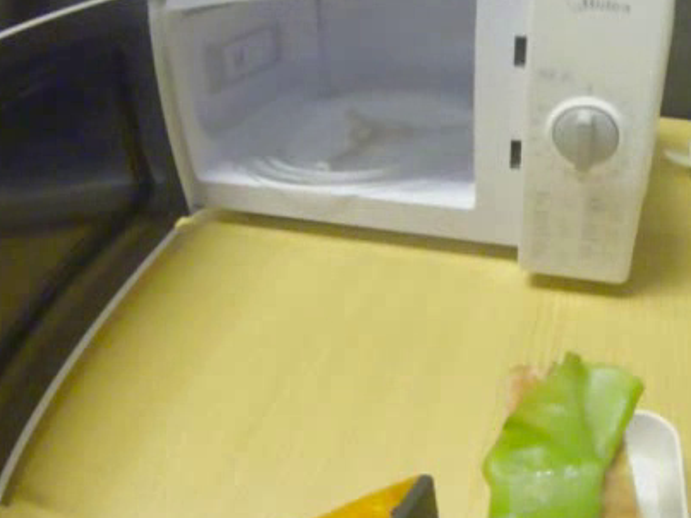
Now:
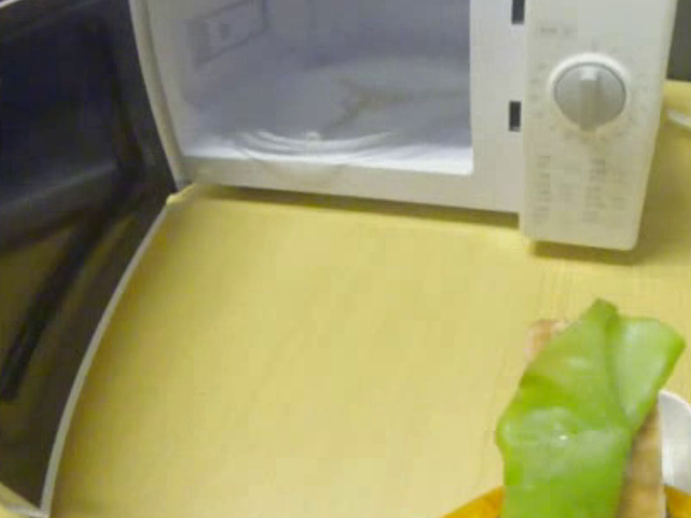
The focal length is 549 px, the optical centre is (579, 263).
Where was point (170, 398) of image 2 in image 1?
[177, 412]
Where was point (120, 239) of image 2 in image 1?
[131, 257]
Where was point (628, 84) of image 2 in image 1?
[621, 127]
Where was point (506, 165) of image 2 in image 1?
[506, 200]
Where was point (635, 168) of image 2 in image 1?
[628, 206]
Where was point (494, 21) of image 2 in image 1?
[497, 63]
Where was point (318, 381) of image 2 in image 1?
[321, 401]
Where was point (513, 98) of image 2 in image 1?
[514, 137]
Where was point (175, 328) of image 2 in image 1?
[183, 345]
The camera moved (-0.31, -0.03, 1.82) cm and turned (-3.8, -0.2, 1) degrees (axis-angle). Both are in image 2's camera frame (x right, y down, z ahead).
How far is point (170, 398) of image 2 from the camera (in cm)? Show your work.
Match in image 1: (177, 412)
Lens distortion: too large to triangulate
Depth ≈ 26.7 cm
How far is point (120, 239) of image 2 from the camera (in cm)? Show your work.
Match in image 1: (131, 257)
Lens distortion: too large to triangulate
Depth ≈ 33.7 cm
